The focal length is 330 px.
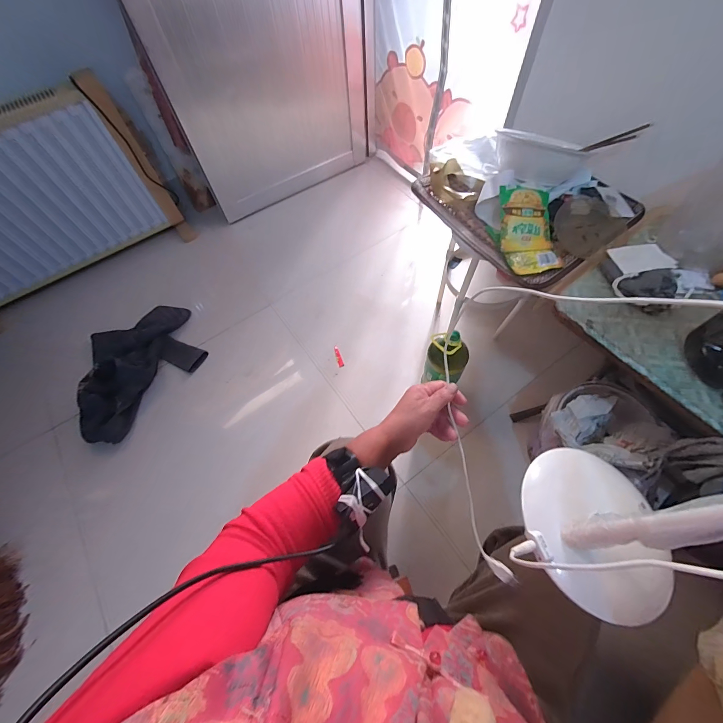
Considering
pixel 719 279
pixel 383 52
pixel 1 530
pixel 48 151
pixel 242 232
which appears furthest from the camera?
pixel 242 232

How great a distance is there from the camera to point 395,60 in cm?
131.1

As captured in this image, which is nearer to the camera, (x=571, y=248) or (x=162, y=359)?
(x=571, y=248)

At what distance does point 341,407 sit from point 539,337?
67.3 centimetres

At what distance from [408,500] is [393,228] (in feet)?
5.04

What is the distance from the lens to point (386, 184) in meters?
1.79

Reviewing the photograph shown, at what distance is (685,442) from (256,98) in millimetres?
1645

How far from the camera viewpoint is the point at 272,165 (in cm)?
150.0

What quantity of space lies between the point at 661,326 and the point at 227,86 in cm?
150.1

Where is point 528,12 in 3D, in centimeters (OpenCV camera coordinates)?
(44.4, -92.9, 88.1)

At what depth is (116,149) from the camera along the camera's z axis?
1190mm

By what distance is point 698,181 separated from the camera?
60.6 centimetres

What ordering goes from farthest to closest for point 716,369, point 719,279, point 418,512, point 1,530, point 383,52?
1. point 383,52
2. point 1,530
3. point 418,512
4. point 719,279
5. point 716,369

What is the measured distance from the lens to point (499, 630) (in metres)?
0.45

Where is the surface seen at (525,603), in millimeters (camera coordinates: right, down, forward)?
(225, 331, 453)

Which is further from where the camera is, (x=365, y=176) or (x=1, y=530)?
(x=365, y=176)

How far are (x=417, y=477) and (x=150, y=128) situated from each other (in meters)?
1.64

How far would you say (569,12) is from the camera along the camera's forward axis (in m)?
0.75

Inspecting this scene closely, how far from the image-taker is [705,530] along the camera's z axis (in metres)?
0.21

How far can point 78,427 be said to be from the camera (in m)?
1.09

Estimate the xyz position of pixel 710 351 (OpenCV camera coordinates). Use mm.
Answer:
(556, -16, 528)

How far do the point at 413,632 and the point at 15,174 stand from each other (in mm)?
1732

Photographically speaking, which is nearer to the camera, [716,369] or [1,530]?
[716,369]
